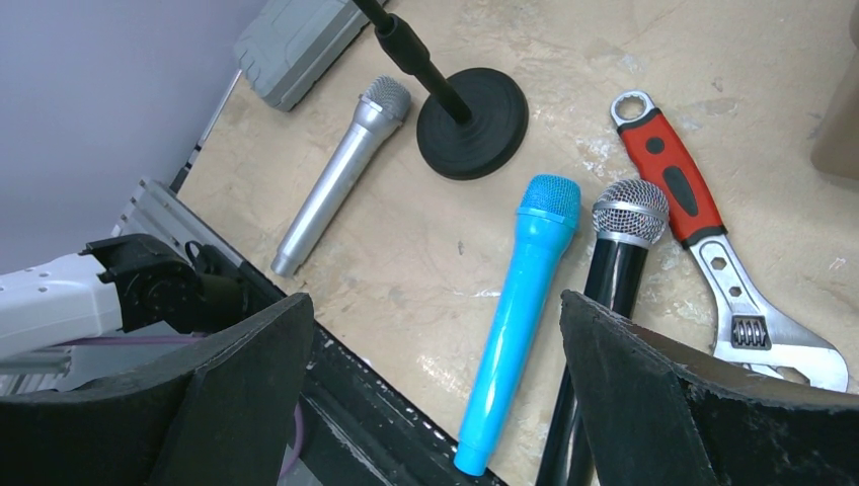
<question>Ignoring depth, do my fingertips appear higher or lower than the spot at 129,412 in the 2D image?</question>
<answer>higher</answer>
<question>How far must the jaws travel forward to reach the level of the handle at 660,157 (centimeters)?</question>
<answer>18.8 cm</answer>
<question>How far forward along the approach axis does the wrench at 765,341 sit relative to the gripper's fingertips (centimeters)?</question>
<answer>6.2 cm</answer>
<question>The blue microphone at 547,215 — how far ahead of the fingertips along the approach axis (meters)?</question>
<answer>0.155 m</answer>
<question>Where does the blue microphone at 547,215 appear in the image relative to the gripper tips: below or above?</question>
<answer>above</answer>
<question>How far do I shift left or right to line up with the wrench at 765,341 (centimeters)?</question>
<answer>20.8 cm right</answer>
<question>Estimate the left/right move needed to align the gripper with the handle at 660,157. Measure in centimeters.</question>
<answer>16.7 cm right</answer>
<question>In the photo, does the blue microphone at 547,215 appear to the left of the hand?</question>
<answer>no</answer>
